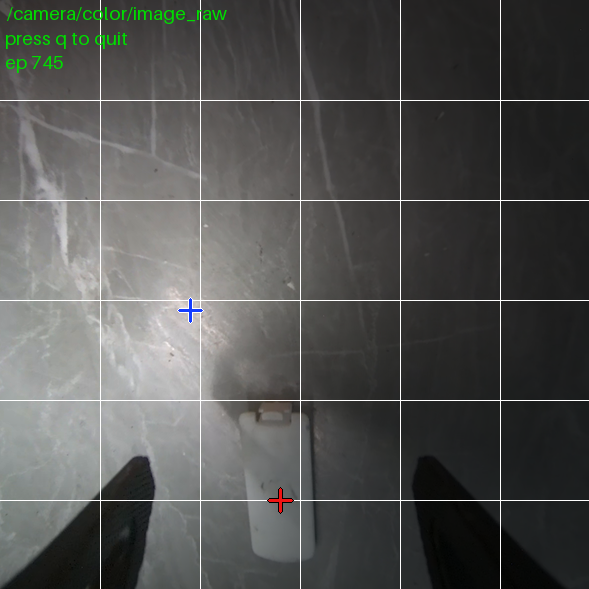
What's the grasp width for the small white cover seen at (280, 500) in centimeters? 2.5 centimetres
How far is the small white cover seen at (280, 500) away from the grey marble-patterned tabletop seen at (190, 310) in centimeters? 7.3 centimetres
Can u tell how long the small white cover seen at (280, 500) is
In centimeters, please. 6.2 centimetres
